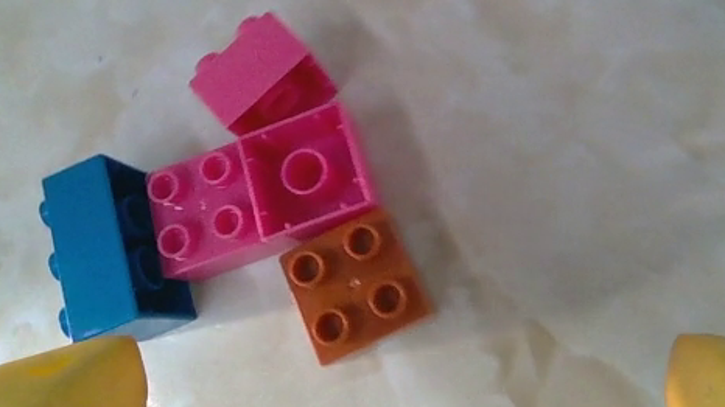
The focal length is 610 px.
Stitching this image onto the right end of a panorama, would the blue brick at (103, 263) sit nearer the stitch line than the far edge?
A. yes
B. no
A. yes
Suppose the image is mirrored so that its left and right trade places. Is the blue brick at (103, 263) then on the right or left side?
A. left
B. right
B. right
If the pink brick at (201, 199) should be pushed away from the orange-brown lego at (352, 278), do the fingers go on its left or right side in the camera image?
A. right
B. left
A. right
